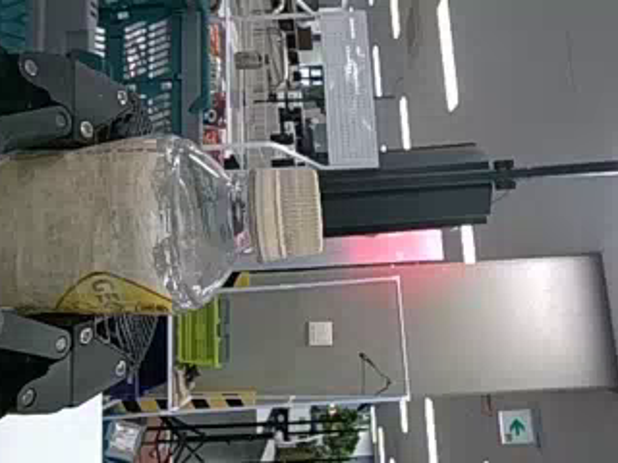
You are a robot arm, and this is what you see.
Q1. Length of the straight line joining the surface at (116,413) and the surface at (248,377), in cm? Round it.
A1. 67 centimeters

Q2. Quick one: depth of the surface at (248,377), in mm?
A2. 2253 millimeters

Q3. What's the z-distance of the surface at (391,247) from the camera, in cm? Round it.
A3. 233 centimeters

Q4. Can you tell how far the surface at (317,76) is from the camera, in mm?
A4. 9167 millimeters

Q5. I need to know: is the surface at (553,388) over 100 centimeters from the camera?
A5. yes

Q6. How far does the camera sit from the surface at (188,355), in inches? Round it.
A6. 78 inches

